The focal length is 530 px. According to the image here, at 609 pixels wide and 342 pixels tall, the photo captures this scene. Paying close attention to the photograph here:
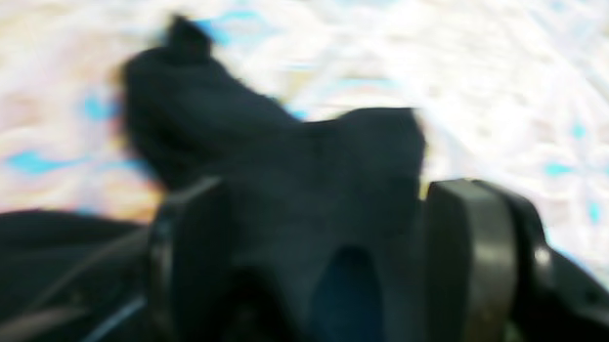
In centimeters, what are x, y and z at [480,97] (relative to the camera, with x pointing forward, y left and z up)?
(27.7, -9.2, 3.8)

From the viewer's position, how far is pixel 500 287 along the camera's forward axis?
0.085 meters

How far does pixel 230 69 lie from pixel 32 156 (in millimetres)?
87

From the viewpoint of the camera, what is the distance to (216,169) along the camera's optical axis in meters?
0.193

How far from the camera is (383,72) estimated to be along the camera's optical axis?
266 mm

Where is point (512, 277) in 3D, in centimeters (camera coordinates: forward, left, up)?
(8.5, -3.5, -1.8)

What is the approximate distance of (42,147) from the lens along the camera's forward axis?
21.5 centimetres

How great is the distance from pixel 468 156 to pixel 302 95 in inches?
3.45

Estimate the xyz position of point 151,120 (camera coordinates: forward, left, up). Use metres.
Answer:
(0.219, 0.060, 0.019)

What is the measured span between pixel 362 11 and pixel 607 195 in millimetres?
164

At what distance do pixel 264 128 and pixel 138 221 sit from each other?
0.202 feet

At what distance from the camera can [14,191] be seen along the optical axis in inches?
8.17

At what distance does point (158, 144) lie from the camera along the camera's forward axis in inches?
8.46

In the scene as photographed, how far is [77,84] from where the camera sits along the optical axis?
0.227m

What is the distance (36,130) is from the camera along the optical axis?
0.711 ft

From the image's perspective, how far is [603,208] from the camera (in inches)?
10.81
